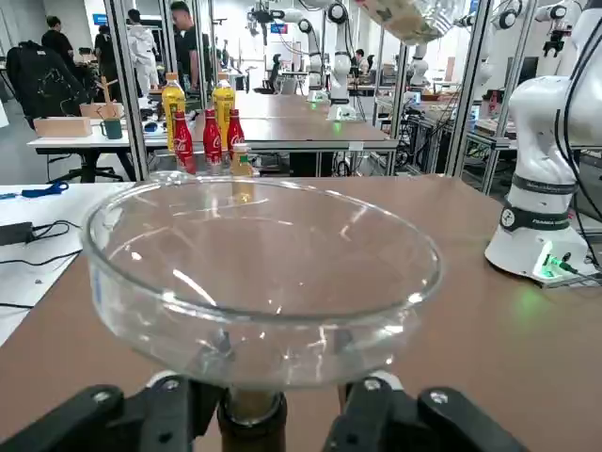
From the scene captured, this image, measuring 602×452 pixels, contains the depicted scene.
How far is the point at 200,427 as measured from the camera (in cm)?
11.5

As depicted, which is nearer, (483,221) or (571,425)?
(571,425)

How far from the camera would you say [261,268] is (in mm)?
197

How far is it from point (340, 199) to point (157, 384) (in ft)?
0.432

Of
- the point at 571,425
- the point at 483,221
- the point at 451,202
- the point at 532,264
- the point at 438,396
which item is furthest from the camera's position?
the point at 451,202

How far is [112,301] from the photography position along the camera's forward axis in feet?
0.342

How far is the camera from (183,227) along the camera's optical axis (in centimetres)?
18.6

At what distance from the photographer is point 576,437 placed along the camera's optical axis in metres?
0.453

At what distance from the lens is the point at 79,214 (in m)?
1.039

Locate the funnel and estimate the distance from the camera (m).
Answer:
(259, 273), 0.196 m

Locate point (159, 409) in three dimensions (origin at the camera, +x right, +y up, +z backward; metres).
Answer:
(-0.037, -0.046, -0.093)

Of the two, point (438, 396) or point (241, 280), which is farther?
point (241, 280)

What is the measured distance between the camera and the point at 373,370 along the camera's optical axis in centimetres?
11.1

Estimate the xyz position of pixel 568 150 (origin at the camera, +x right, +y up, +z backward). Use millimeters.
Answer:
(483, 147, -657)

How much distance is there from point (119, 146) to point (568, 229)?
6.287 feet

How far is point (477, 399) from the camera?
1.640 feet

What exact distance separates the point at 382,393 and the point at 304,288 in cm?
9.3
